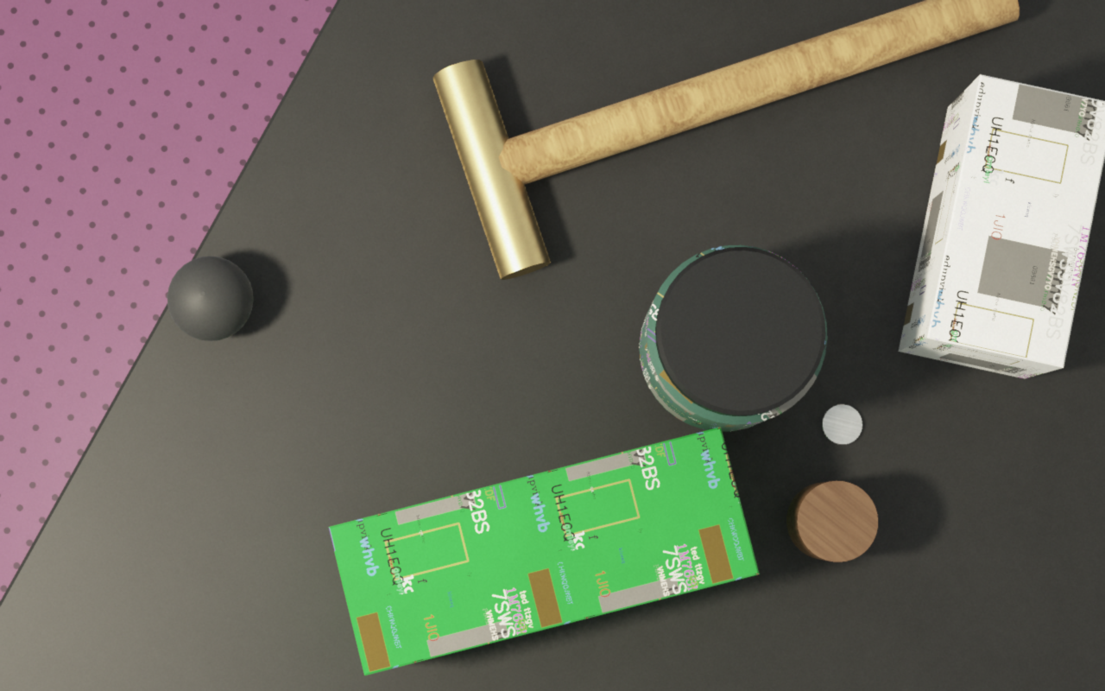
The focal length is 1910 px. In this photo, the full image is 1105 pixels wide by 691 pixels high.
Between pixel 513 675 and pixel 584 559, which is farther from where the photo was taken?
pixel 513 675

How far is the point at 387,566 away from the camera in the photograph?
2.974 feet

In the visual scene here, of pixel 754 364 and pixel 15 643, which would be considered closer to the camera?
pixel 754 364

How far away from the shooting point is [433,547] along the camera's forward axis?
2.976 ft

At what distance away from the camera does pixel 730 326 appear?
2.887 ft

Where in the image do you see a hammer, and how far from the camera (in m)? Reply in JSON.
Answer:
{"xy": [668, 110], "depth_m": 0.971}

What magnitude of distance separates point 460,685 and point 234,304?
223mm

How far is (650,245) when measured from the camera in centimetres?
99.0

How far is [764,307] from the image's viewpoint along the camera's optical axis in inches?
34.67

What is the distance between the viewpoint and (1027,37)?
1.000 meters

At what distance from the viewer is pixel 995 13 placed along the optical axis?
97.7cm

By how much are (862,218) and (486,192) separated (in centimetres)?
19.6

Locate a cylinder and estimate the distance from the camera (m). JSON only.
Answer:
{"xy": [832, 521], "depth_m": 0.935}

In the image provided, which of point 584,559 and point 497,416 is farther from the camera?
point 497,416

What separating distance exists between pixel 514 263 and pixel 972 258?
0.225m

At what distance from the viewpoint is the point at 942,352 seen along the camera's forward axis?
0.952m

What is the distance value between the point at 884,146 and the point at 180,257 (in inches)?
41.93

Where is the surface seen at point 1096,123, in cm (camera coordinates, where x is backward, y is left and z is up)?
(-91.8, -26.1, 10.6)

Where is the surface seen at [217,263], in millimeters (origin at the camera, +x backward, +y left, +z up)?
(-955, 167, 41)
